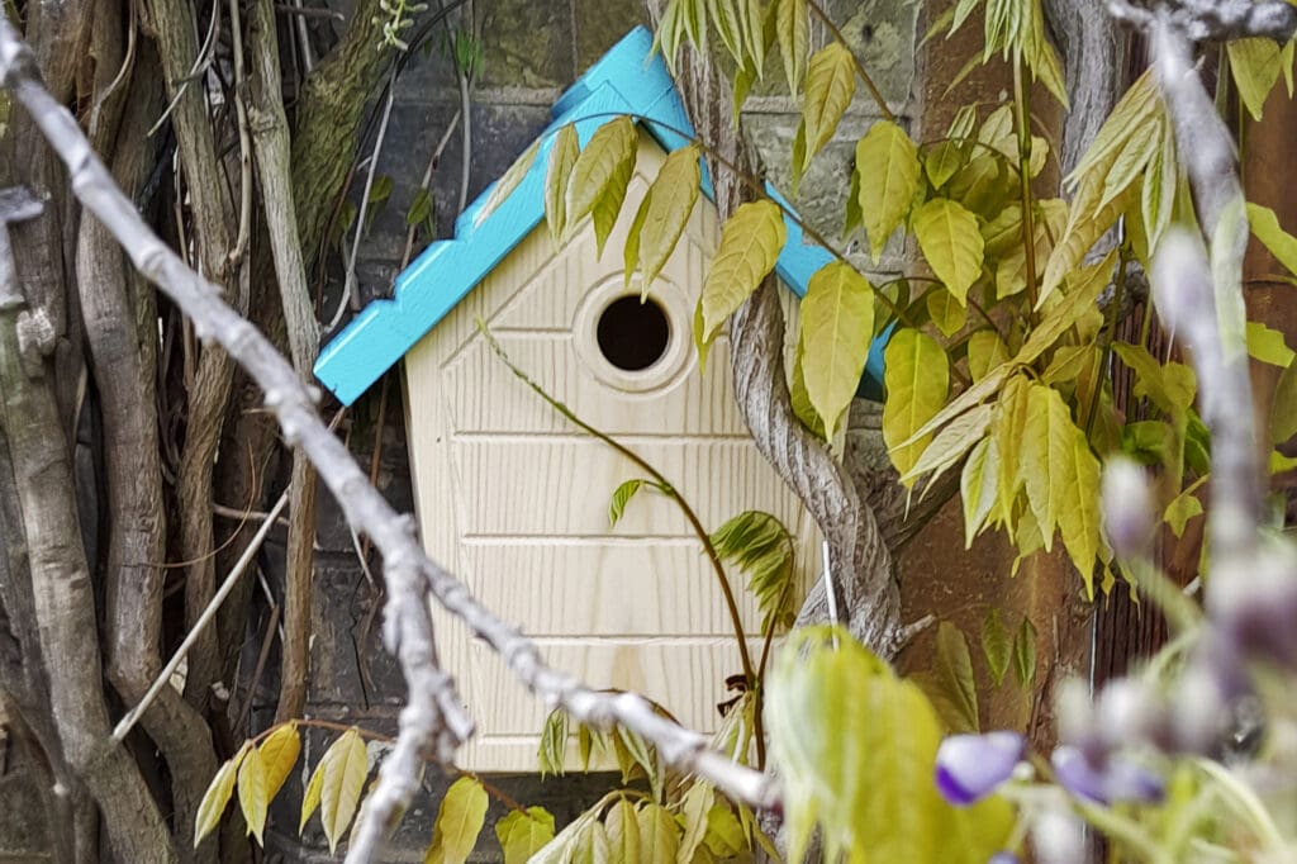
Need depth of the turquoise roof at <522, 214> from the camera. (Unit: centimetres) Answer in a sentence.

The range from the camera to the turquoise roof at <522, 214> is 78.1 cm.

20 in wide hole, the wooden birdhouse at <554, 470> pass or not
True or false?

true

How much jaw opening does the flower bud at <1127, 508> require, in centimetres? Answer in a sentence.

In reality, the flower bud at <1127, 508> is 1.0 cm wide.

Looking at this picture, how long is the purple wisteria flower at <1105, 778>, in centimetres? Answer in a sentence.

The real-world length of the purple wisteria flower at <1105, 778> comes to approximately 2.5 cm.

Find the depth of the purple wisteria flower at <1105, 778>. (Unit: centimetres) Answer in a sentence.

The purple wisteria flower at <1105, 778> lies at roughly 41.1 cm from the camera.

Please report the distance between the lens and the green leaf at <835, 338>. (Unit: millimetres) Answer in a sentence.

The estimated depth of the green leaf at <835, 338> from the camera is 677 mm.

